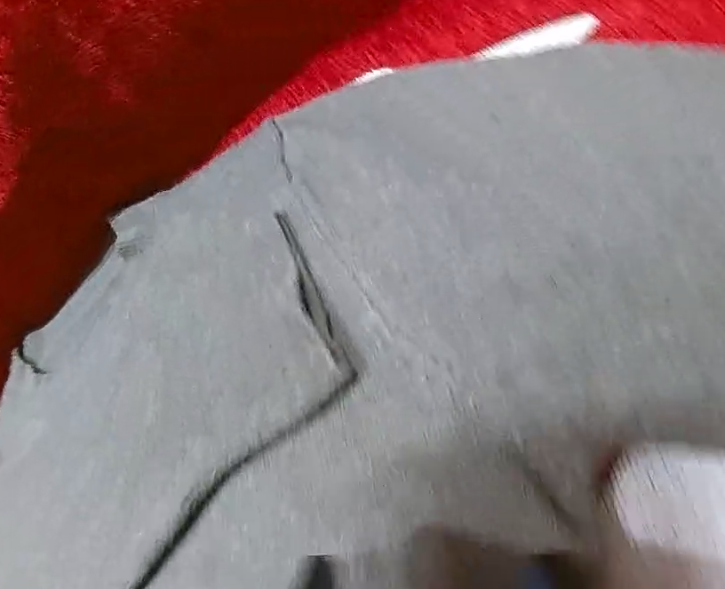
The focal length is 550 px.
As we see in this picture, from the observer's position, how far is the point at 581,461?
0.112m

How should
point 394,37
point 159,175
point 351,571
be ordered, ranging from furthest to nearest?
point 159,175 → point 394,37 → point 351,571

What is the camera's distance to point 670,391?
0.351ft

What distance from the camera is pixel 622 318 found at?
0.390 ft

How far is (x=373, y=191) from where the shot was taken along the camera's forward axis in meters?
0.173

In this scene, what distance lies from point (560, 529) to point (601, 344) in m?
0.044

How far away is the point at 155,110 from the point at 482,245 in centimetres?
20.7

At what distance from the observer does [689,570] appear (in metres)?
0.090

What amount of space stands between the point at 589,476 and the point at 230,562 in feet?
0.364

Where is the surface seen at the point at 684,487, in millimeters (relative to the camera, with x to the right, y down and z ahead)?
(69, 39, 98)

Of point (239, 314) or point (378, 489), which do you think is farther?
point (239, 314)

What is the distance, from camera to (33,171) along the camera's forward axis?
0.265 metres

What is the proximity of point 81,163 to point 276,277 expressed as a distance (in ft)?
0.569

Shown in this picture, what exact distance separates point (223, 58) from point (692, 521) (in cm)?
27.4

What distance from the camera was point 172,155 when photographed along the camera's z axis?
11.33 inches

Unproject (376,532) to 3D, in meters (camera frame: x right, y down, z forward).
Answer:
(0.003, 0.060, 0.131)

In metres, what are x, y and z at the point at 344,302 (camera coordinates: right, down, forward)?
(-0.005, 0.002, 0.164)

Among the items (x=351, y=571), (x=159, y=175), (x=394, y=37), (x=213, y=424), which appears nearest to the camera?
(x=351, y=571)

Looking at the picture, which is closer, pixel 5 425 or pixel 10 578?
pixel 10 578

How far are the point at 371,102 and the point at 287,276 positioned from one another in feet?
0.230

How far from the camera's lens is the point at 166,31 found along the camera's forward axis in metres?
0.235

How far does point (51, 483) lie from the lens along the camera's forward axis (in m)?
0.238
